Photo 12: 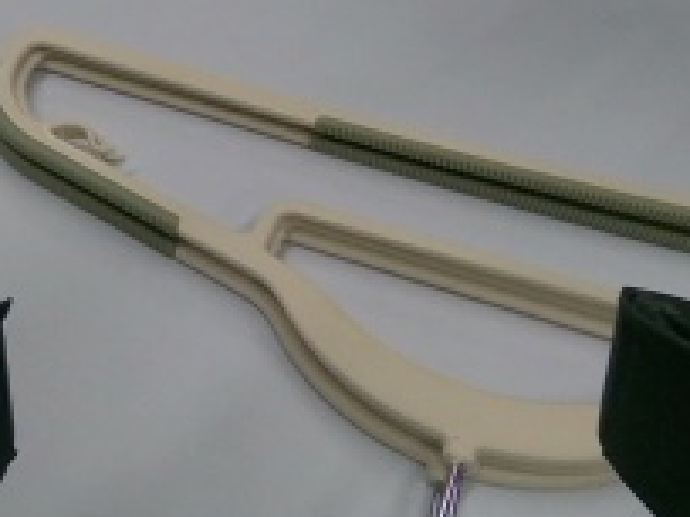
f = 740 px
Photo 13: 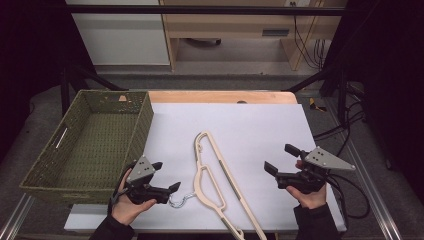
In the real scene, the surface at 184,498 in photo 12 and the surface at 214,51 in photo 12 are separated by 20.7 cm, point to point.
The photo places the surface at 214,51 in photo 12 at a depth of 32.5 cm.
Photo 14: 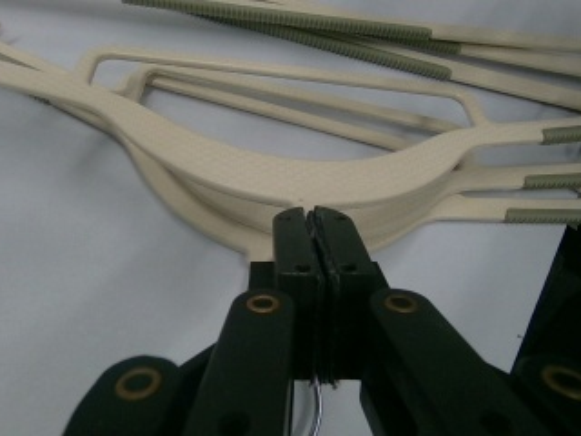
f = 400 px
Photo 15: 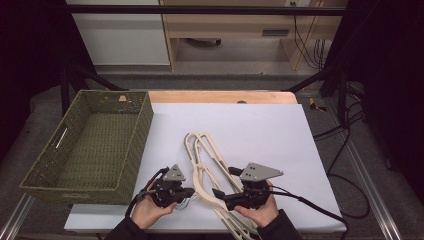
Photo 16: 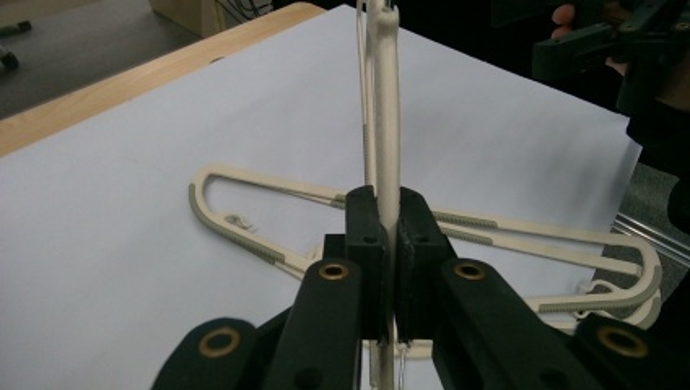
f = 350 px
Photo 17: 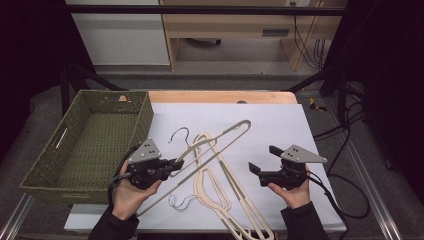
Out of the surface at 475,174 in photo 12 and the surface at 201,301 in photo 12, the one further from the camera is the surface at 475,174 in photo 12.
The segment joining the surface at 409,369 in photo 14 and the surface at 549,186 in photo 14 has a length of 17.0 cm.
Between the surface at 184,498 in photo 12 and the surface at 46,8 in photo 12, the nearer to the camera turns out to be the surface at 184,498 in photo 12.
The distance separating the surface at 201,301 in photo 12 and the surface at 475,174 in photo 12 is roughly 12.0 cm.
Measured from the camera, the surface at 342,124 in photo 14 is 17.9 cm away.
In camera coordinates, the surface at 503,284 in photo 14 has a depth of 16.7 cm.
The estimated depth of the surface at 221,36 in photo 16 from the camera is 56.1 cm.
